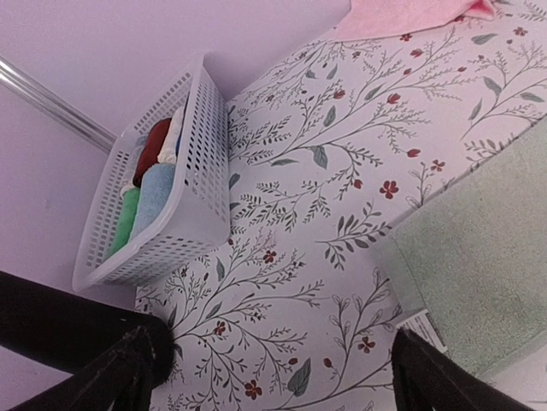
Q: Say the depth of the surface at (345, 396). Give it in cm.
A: About 17.1 cm.
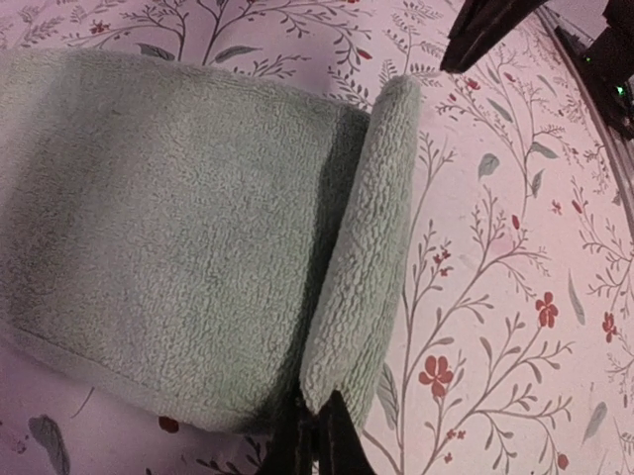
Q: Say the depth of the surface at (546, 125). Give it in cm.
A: About 20.4 cm.
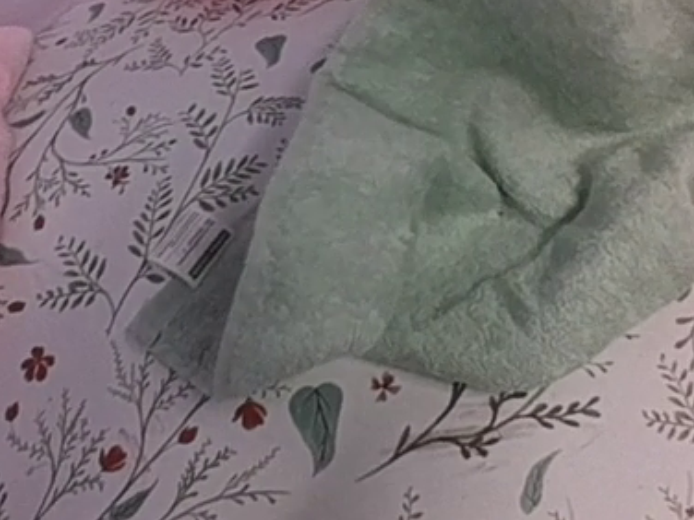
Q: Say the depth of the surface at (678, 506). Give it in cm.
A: About 18.1 cm.
